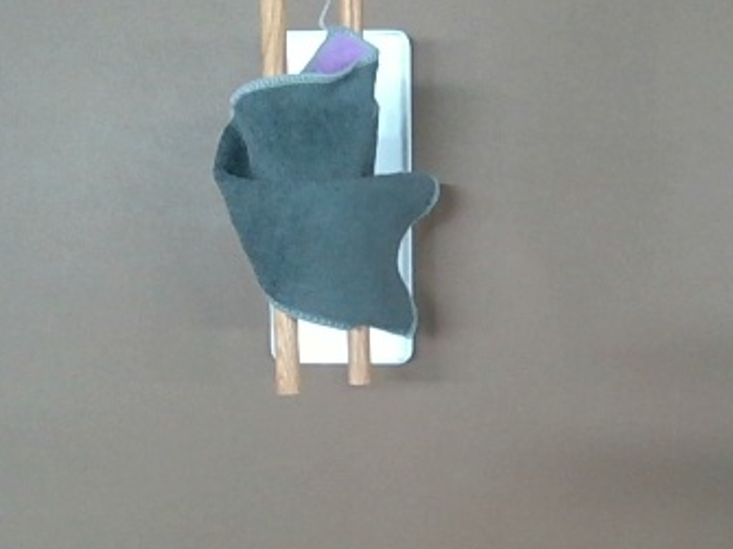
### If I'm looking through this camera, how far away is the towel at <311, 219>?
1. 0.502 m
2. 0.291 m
1. 0.502 m

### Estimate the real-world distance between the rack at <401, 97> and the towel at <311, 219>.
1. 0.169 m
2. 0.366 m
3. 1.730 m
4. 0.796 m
1. 0.169 m

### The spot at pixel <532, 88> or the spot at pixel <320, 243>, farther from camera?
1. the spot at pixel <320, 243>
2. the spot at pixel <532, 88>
2. the spot at pixel <532, 88>

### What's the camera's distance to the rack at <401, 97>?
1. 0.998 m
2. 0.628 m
2. 0.628 m

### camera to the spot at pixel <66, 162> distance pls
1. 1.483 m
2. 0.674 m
2. 0.674 m

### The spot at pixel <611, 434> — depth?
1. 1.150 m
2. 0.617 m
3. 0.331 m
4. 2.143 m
2. 0.617 m

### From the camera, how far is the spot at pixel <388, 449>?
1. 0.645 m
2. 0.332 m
1. 0.645 m

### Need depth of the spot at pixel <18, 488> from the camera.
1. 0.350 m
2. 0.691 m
2. 0.691 m

